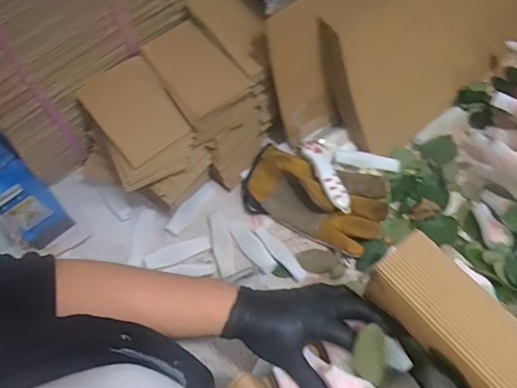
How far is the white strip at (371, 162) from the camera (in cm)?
64.0
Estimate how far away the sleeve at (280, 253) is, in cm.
60.7
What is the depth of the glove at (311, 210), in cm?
61.1
